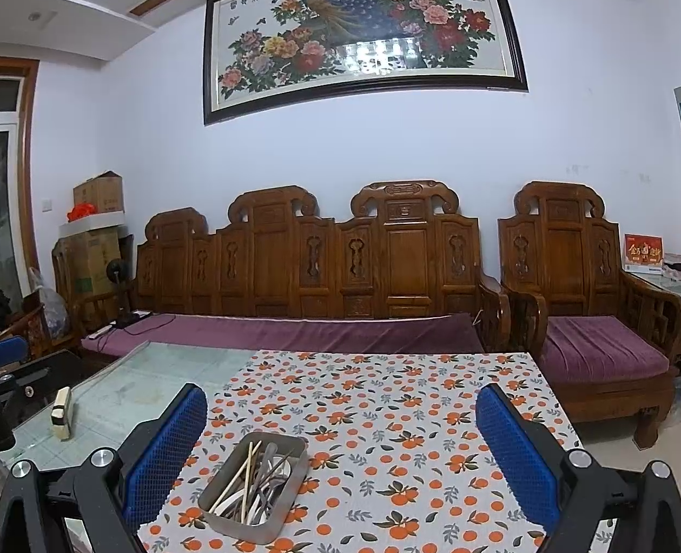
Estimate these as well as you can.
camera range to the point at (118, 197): 2.00 m.
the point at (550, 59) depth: 1.23 m.
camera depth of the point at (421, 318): 1.50 m.
